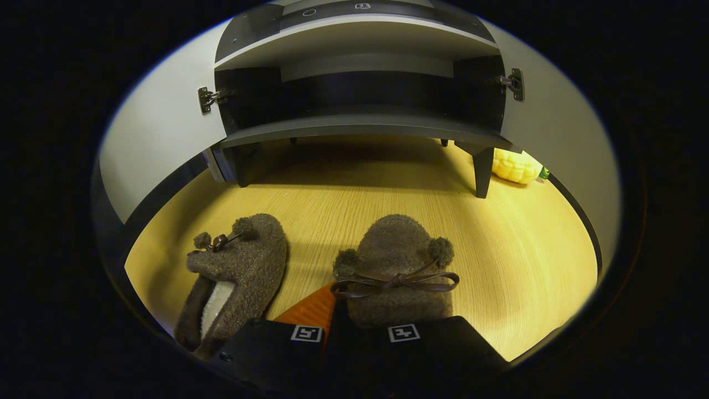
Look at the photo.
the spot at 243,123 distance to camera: 0.29 m
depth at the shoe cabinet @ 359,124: 0.19 m
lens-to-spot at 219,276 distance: 0.10 m
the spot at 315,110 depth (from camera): 0.34 m
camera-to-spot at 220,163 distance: 0.34 m
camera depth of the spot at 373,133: 0.20 m
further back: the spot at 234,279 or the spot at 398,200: The spot at 398,200
